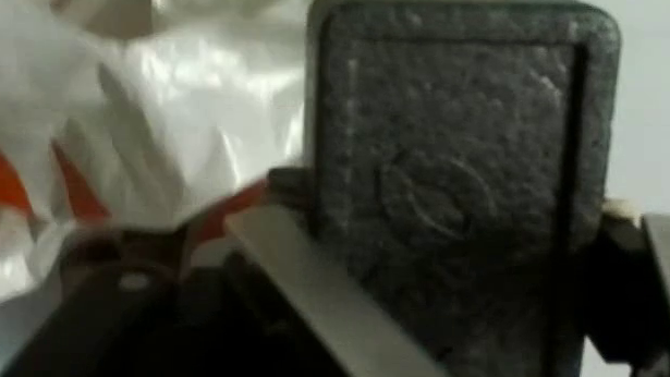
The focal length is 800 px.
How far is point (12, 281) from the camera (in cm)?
37.8
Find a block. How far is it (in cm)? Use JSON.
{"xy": [464, 105], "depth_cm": 12.2}
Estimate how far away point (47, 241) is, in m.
0.368
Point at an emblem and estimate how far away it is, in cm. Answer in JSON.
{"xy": [437, 194], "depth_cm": 12.4}
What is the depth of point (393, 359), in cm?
8.8
